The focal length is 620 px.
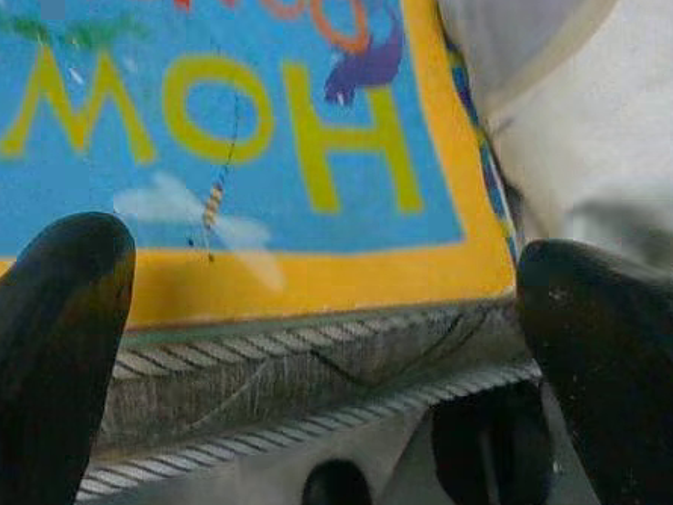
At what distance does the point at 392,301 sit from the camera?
0.17m

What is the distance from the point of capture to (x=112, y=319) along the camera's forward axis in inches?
3.54

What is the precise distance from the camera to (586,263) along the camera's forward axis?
90 millimetres

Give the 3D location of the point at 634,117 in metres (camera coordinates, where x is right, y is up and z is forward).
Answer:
(0.073, 0.033, 0.154)

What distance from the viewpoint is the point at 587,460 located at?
0.09 metres

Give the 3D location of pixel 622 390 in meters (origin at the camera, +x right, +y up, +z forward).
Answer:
(0.035, -0.017, 0.079)

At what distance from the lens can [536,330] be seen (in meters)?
0.10

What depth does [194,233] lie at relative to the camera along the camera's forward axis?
0.489ft

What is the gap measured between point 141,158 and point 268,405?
3.02 inches

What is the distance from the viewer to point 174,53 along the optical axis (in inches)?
6.25

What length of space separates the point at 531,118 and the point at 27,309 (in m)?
0.15

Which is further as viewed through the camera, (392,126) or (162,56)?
(392,126)

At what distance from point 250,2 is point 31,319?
5.31 inches

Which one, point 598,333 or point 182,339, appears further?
point 182,339

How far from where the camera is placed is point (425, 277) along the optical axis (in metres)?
0.18

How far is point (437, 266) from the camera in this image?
179mm

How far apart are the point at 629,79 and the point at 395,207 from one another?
6.7 cm

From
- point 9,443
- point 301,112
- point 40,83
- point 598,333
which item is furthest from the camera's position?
point 301,112

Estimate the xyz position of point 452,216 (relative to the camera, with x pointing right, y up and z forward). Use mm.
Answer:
(35, 11, 187)

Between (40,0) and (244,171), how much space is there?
0.07 metres

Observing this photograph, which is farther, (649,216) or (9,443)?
(649,216)

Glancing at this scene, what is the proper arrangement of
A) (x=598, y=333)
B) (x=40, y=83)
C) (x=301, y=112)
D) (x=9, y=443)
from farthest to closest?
(x=301, y=112)
(x=40, y=83)
(x=598, y=333)
(x=9, y=443)
